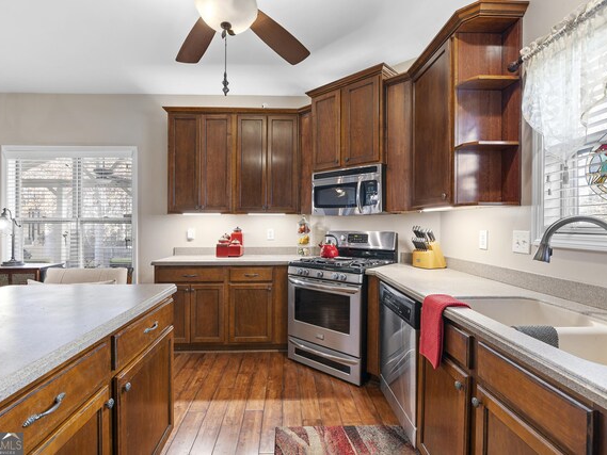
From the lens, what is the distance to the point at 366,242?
127 inches

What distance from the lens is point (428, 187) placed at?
90.6 inches

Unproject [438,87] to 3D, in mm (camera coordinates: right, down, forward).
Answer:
(855, -885, 2106)

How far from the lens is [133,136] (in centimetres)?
366

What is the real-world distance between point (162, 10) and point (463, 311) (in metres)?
2.62

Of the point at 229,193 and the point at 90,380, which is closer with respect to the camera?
the point at 90,380

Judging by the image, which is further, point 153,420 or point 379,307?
point 379,307

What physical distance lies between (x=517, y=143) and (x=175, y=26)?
8.09 feet

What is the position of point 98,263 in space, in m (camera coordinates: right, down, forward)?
(-2.36, 0.42, 3.73)

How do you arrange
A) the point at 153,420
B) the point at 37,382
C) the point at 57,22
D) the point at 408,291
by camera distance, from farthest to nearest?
1. the point at 57,22
2. the point at 408,291
3. the point at 153,420
4. the point at 37,382

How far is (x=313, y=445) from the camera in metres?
1.82

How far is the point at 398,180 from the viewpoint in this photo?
107 inches

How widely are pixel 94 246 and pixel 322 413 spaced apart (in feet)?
10.3

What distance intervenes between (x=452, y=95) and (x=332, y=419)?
82.5 inches

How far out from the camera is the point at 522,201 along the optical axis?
6.10 feet

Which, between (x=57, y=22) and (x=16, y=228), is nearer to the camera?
(x=57, y=22)

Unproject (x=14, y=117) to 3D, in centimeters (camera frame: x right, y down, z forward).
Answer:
(-324, -123, 362)

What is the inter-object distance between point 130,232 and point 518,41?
3855mm

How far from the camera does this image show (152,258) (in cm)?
369

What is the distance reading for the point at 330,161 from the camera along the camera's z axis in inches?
121

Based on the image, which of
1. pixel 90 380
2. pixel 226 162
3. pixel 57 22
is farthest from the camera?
pixel 226 162

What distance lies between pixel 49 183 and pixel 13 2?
6.74 feet

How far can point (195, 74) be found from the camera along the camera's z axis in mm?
3206
